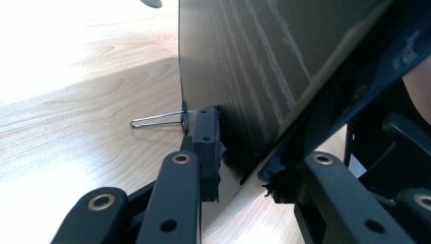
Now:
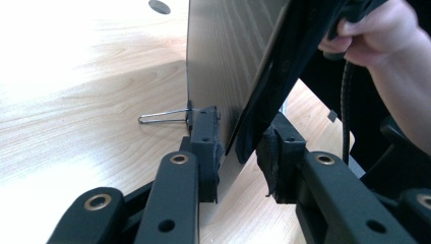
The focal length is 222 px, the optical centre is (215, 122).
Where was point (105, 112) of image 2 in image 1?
[92, 117]
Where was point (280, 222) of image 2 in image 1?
[280, 227]
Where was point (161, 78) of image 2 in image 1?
[153, 78]
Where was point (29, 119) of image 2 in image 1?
[8, 128]
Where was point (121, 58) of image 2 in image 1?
[109, 57]
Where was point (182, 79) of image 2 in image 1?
[176, 78]
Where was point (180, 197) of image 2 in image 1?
on the gripper
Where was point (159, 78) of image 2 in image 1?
[150, 78]
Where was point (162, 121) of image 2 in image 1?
[154, 124]
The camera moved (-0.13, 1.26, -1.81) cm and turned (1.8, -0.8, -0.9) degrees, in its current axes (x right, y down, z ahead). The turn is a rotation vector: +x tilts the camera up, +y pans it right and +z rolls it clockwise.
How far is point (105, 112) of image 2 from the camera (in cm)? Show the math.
Same point in image 1: (92, 117)
Lens distortion: small
Corrected for the turn = (92, 117) rotated by (-1.8, 0.8, 0.9) degrees = (96, 122)
Parallax in y = 122 - 112 = 10 px
Pixels from centre = 122 - 122 = 0 px
Depth = (focal length * move down - pixels from centre * move ahead) / parallax = (222 * 1.26 - 0 * (-1.81)) / 10 = (279.72 - 0) / 10 = 279.72 / 10 = 28.0 cm
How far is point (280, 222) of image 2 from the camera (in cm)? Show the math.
Same point in image 1: (280, 227)
Lens distortion: small
Corrected for the turn = (280, 227) rotated by (-1.8, 0.8, 0.9) degrees = (283, 237)
Parallax in y = 237 - 222 = 15 px
Pixels from centre = 237 - 122 = 115 px
Depth = (focal length * move down - pixels from centre * move ahead) / parallax = (222 * 1.26 - 115 * (-1.81)) / 15 = (279.72 - (-208.15)) / 15 = 487.87 / 15 = 32.5 cm
